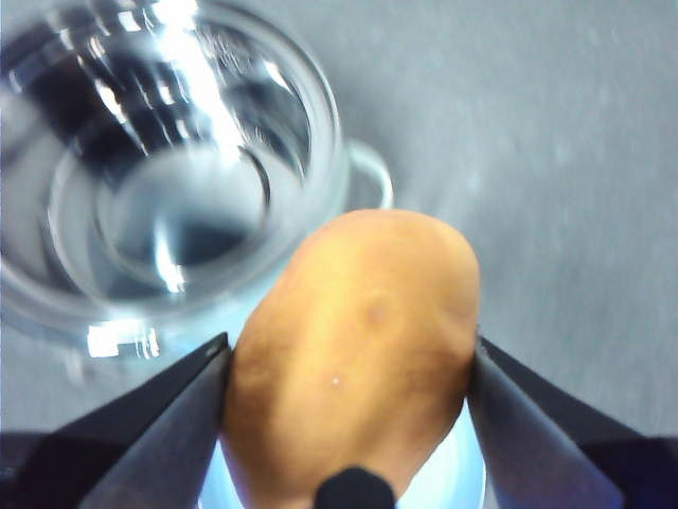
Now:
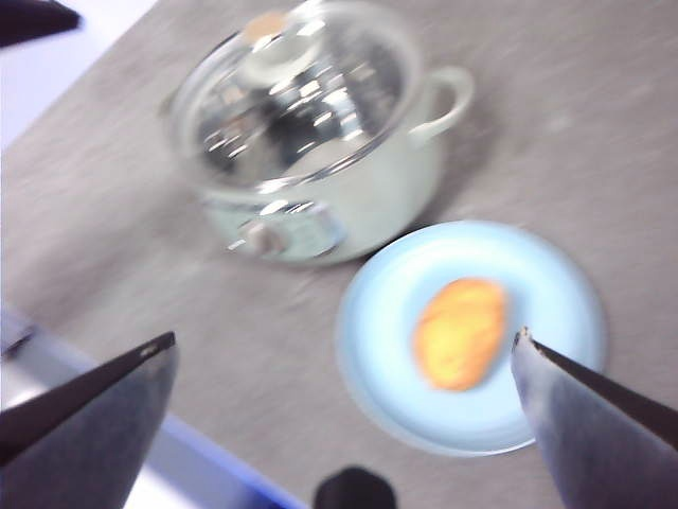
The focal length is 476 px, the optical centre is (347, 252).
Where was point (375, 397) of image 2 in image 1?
out of view
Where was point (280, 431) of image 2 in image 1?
out of view
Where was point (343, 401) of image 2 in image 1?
out of view
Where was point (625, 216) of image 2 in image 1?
[529, 316]
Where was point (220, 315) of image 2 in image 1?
[38, 407]
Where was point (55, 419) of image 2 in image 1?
on the gripper
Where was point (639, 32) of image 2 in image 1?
[571, 69]
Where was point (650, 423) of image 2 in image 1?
on the gripper
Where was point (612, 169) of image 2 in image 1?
[523, 252]
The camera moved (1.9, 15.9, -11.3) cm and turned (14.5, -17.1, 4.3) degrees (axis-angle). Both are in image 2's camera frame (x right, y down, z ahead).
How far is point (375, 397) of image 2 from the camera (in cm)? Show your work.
Same point in image 1: out of view, so can't triangulate
Estimated depth ≈ 38.5 cm
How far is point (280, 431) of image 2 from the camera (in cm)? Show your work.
Same point in image 1: out of view, so can't triangulate
Estimated depth ≈ 40.4 cm
